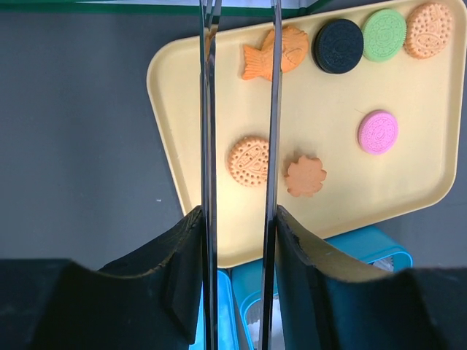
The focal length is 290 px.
Prompt: After giving the photo a quarter turn to the right, is the gripper below or above the orange cookie located at column 430, row 23? Return JSON.
Response: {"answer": "above"}

Prompt: In the camera image, if the gripper moves a little to the left, is it moving toward or away from the black cookie located at column 338, row 44? Return JSON.
Response: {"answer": "away from"}

Prompt: Is the orange cookie located at column 430, row 23 more or less of a hazard to an arm working on the left side of the view than to one on the right? Return JSON.
Response: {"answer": "less"}

Prompt: Ignoring the half of the frame that the part of the yellow tray located at column 368, row 189 is missing from, which half remains to look at, left or right? Return JSON.
Response: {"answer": "right"}

